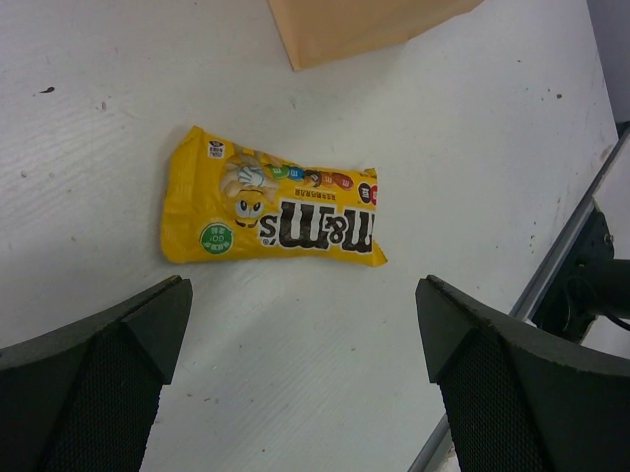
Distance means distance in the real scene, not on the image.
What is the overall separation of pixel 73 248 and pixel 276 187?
9.6 cm

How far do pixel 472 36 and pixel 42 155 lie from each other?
33.5 cm

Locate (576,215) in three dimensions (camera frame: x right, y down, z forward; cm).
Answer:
(31.2, -2.4, 45.6)

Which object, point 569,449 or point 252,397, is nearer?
point 569,449

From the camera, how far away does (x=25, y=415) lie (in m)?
0.066

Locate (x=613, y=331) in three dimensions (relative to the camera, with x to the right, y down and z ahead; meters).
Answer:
(0.403, 0.129, 0.514)

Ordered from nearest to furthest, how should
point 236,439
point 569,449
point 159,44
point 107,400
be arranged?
point 569,449 < point 107,400 < point 159,44 < point 236,439

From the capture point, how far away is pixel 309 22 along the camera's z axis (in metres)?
0.203

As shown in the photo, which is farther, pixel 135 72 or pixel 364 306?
pixel 364 306

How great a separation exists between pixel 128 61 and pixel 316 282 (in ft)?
0.501

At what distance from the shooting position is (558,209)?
430mm

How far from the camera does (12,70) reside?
15.7 cm

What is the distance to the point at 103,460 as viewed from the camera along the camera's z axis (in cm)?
8.9

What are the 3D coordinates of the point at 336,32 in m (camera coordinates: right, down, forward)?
(0.011, -0.100, 0.191)

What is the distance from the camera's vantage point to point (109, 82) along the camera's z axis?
0.176 metres

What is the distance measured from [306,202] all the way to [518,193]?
268 mm

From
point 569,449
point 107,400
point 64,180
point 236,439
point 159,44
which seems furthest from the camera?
point 236,439

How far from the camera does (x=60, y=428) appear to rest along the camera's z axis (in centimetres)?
7.4

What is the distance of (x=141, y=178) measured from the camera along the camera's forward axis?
184 mm

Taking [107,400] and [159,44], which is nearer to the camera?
[107,400]

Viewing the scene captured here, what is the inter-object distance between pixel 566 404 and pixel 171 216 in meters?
0.165

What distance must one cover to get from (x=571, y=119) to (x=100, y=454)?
1.760ft

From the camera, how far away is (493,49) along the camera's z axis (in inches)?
13.94
